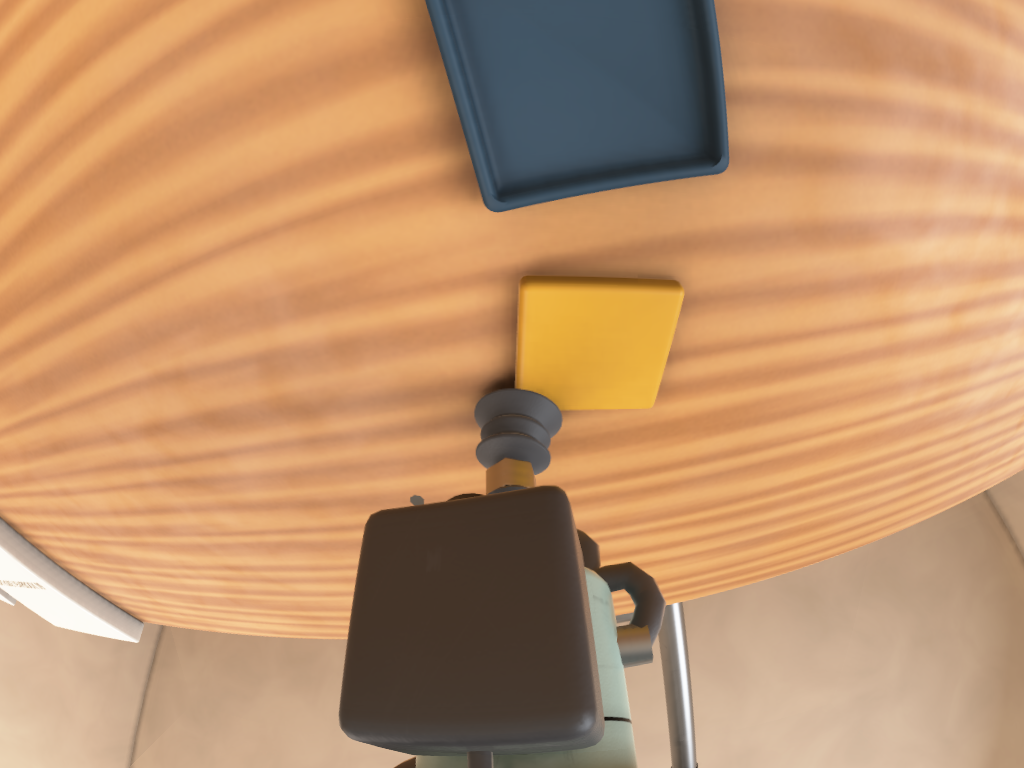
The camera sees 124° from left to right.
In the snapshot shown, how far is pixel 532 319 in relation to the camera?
109mm

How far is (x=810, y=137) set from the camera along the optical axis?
84mm

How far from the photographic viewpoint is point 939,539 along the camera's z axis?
1443 millimetres

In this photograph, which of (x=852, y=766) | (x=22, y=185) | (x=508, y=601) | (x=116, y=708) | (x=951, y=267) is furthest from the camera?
(x=116, y=708)

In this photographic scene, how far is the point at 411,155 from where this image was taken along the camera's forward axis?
8.8 cm

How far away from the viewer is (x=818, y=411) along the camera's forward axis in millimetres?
145

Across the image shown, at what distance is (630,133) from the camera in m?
0.084

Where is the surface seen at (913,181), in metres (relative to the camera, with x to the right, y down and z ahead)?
(0.110, -0.056, 0.088)

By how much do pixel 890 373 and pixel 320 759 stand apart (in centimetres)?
224.4

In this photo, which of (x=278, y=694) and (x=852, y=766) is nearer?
(x=852, y=766)

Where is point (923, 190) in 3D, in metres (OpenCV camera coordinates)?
(0.116, -0.055, 0.089)

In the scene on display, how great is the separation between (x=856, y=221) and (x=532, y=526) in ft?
0.377

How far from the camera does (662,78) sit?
76mm

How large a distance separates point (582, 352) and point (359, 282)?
57 millimetres

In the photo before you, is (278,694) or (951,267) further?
(278,694)

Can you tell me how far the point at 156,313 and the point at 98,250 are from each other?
26mm

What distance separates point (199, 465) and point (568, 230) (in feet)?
0.507

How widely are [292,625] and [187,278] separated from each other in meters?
0.252

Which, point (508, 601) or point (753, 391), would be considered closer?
point (508, 601)

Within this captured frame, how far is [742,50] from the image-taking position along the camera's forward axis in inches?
2.87

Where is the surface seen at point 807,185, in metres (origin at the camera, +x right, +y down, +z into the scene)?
(0.072, -0.048, 0.092)

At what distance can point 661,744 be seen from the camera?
4.209ft

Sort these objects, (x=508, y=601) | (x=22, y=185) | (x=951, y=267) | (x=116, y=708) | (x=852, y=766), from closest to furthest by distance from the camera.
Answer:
(x=508, y=601), (x=22, y=185), (x=951, y=267), (x=852, y=766), (x=116, y=708)
